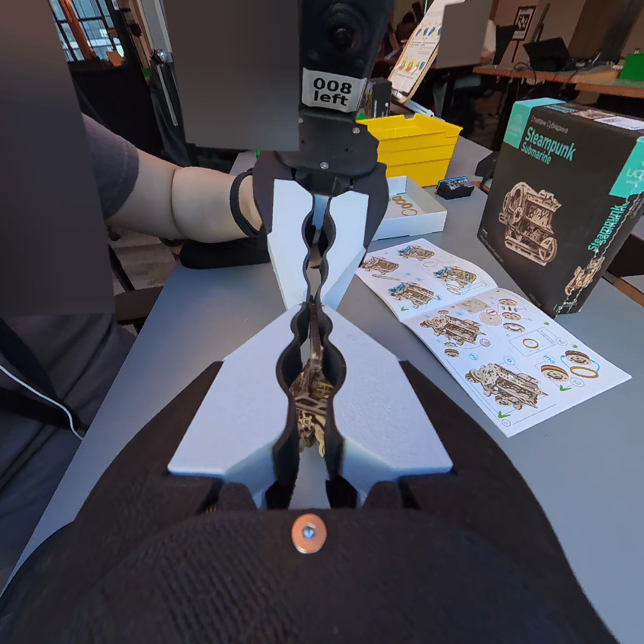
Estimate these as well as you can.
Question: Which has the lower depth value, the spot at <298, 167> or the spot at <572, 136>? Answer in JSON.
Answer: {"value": "spot at <298, 167>"}

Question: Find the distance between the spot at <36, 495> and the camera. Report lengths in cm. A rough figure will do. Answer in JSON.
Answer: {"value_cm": 25}

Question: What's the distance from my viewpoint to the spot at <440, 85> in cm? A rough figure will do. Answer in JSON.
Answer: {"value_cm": 369}

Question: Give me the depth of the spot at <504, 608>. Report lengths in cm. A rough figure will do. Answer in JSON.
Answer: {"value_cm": 4}

